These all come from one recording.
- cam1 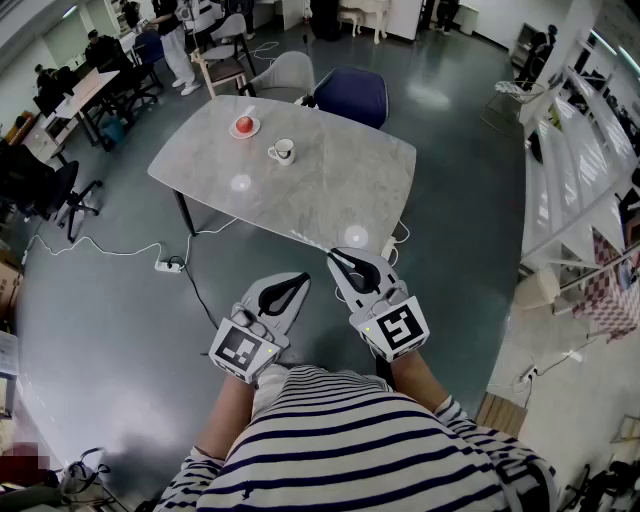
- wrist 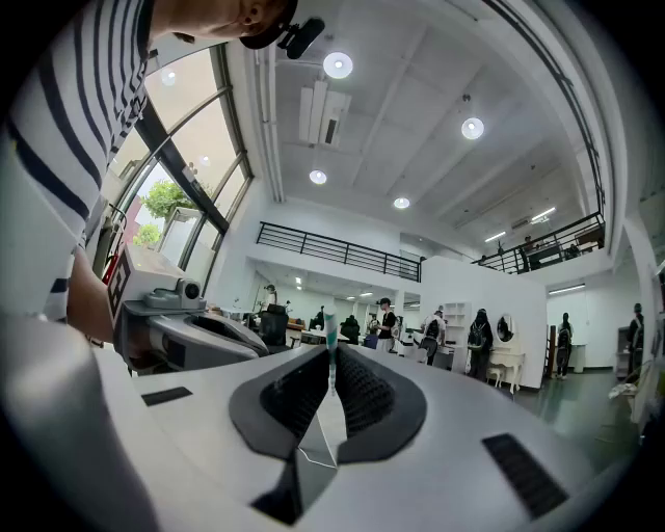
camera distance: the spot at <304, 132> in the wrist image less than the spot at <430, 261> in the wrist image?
yes

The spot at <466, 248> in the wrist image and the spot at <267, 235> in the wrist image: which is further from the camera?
the spot at <466, 248> in the wrist image

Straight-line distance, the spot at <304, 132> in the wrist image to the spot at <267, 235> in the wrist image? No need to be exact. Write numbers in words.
three hundred eighteen centimetres

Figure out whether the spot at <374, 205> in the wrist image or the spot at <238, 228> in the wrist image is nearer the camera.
the spot at <238, 228> in the wrist image

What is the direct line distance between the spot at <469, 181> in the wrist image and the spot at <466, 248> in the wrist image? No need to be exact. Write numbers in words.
three hundred fifty-five centimetres

